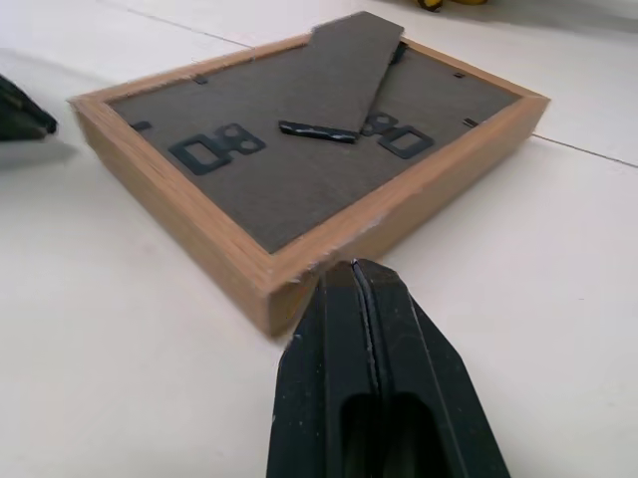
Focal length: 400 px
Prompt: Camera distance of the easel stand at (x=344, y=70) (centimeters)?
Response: Around 17.1 cm.

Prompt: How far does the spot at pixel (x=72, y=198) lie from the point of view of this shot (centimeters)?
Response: Around 15.3 cm.

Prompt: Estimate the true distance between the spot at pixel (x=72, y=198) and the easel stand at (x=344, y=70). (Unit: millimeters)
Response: Around 125 mm.

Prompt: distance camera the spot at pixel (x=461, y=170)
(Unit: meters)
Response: Around 0.151 m.

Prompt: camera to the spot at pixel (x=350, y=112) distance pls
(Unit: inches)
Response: Around 5.9 in.

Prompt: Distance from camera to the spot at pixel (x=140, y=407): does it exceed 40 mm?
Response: Yes.

